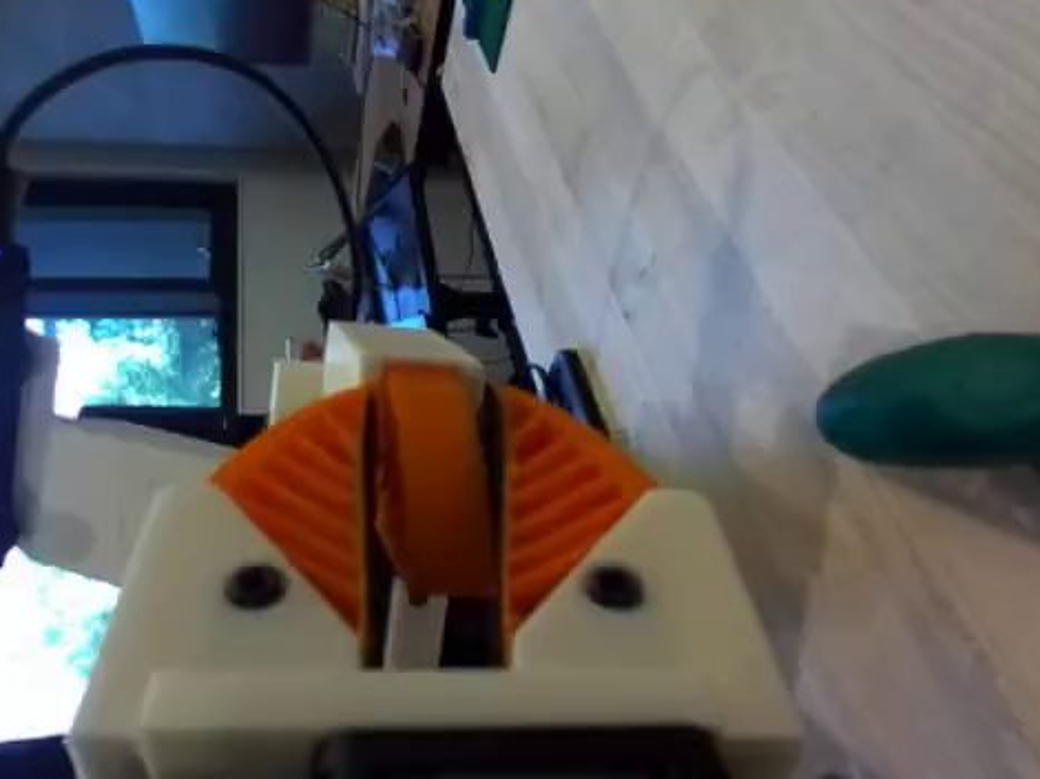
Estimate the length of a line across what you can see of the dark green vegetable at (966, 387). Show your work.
Actual size: about 3.3 cm
Endpoints: (966, 337), (966, 465)
Size in the image = 465 - 337 = 128 px
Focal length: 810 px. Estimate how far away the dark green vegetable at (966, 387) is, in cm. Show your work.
Depth = focal length * actual size / size in the image = 810 * 3.3 / 128 = 20.9 cm
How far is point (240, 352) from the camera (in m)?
3.535
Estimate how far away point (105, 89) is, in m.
3.599
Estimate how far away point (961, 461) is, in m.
0.208
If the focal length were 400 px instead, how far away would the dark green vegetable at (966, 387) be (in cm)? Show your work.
Depth = focal length * actual size / size in the image = 400 * 3.3 / 128 = 10.3 cm
